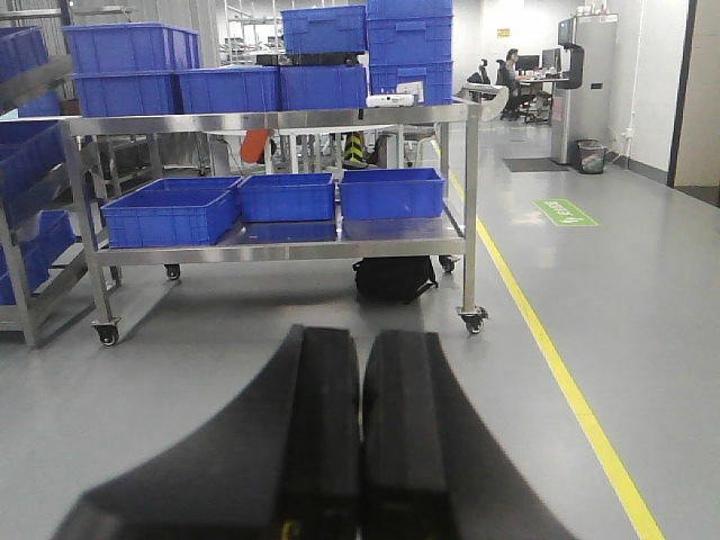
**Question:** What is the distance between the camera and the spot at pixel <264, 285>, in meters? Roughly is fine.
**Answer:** about 2.64 m

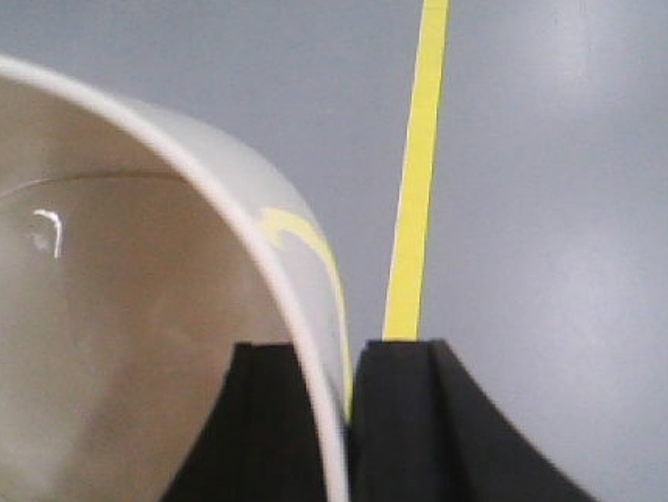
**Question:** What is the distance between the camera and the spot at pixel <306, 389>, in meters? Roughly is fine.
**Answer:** about 0.11 m

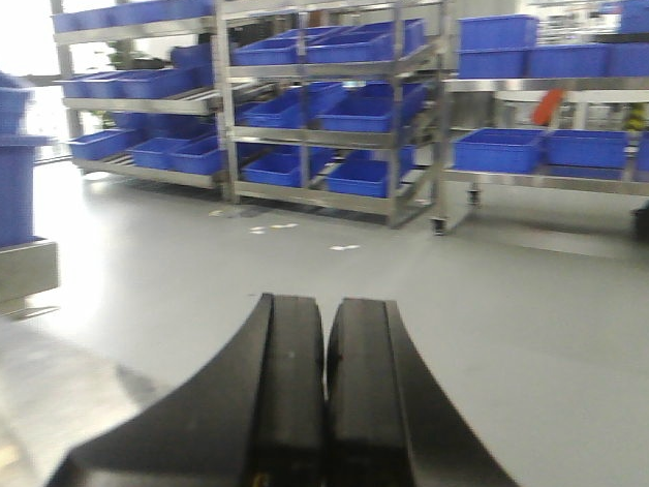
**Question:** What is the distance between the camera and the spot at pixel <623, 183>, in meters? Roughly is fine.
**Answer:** about 2.40 m

